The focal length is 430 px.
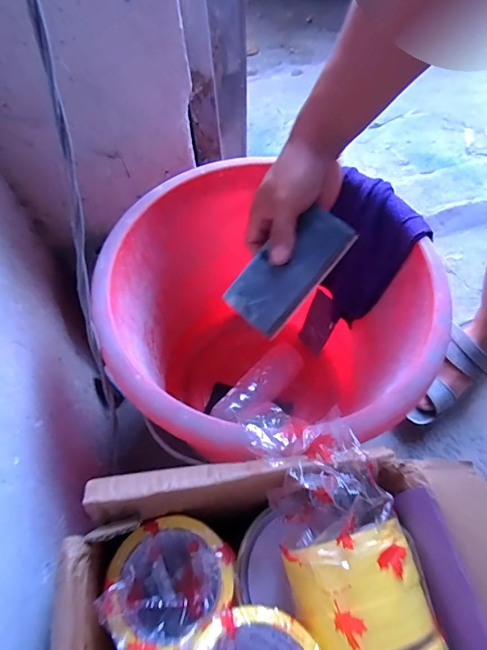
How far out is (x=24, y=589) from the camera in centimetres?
36.1

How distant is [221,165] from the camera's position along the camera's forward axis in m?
0.53

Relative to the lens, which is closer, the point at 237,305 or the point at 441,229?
the point at 237,305

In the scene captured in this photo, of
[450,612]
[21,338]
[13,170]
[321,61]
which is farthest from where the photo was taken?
[321,61]

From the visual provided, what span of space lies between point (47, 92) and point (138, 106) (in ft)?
0.31

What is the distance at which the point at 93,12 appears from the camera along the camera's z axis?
16.11 inches

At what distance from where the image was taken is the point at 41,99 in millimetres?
466

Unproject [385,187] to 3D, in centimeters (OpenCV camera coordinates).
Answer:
(16.5, -16.0, 50.7)

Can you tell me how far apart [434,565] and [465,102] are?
4.307 ft

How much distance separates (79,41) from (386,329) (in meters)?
0.45

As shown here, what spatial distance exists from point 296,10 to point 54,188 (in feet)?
6.34

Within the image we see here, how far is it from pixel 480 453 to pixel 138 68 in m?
0.73

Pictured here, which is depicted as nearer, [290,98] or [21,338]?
[21,338]

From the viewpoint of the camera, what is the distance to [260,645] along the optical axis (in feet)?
1.02

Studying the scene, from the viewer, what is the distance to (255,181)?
567 mm

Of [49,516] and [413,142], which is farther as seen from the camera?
[413,142]

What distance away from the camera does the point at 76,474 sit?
54.4 cm

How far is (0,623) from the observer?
319 millimetres

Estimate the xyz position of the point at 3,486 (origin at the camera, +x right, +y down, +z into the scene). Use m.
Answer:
(-0.200, 0.134, 0.361)

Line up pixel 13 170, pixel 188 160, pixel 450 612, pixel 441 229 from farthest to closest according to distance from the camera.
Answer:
pixel 441 229, pixel 188 160, pixel 13 170, pixel 450 612

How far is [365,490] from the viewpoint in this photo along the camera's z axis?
12.62 inches

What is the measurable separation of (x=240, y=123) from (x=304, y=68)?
1019 millimetres

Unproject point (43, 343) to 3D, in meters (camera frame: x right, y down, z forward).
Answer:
(-0.246, 0.023, 0.533)
